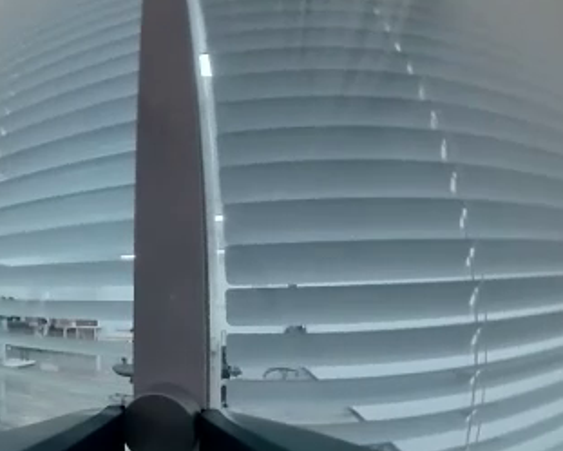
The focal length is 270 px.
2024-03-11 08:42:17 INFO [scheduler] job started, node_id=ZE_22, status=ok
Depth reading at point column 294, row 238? Relative to the camera, point column 294, row 238 sits at a depth of 15.4cm.
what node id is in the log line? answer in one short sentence the node id is ZE_22.
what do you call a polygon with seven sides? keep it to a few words a heptagon
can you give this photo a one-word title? slatted
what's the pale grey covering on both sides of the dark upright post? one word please blinds
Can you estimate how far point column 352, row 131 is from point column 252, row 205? A straight line from point column 252, row 205 to point column 352, row 131 would be 8.1cm long.
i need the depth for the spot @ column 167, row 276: The distance between the lens and the spot @ column 167, row 276 is 10.3cm.
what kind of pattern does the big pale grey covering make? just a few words horizontal stripes
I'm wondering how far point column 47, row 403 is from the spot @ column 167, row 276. The segment joining the spot @ column 167, row 276 and point column 47, row 403 has a length of 13.6cm.
